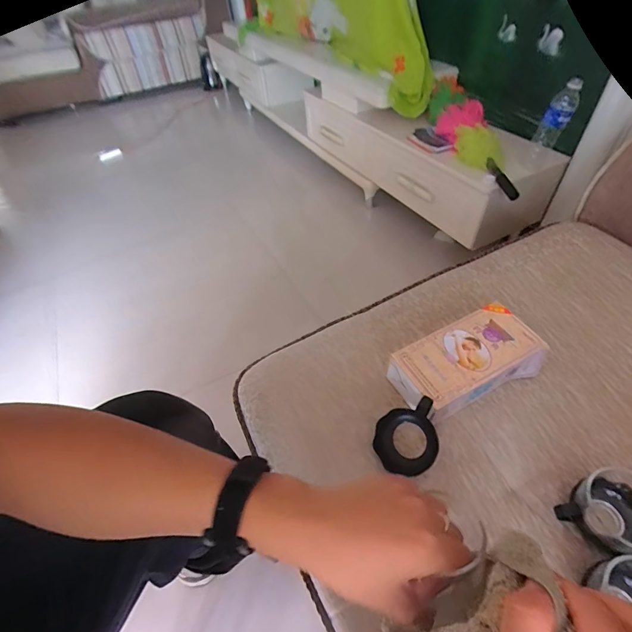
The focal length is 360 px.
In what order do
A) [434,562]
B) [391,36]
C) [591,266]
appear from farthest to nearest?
[391,36] → [591,266] → [434,562]

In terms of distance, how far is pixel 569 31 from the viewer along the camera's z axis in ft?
2.961

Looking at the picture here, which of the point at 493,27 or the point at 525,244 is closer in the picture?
the point at 525,244

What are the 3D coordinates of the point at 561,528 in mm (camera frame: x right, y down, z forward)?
(274, 237, 398)

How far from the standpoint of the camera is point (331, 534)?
26.0 cm

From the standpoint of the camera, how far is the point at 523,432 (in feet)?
1.537

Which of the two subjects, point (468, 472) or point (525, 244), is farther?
point (525, 244)

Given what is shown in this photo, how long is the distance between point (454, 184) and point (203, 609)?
1229 mm

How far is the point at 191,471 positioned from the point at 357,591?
0.155 m

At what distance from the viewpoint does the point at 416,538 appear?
0.254 meters

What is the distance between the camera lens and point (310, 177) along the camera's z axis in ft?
5.270

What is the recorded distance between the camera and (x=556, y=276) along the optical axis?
24.98 inches

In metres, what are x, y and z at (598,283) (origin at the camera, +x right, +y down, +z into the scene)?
(0.488, -0.056, 0.615)

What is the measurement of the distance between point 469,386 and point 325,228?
53.72 inches

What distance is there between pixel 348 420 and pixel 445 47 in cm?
134.6

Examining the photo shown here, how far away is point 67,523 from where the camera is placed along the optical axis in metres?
0.272

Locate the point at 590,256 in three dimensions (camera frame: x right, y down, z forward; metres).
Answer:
(0.507, -0.110, 0.658)

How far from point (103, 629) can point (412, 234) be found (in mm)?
1450

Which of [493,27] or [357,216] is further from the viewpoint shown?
[357,216]

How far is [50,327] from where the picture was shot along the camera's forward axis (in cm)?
159.9

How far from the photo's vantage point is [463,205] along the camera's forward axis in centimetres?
108.5

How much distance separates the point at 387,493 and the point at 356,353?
0.920 feet

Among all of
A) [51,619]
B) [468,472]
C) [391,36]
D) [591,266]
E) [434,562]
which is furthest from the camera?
[391,36]
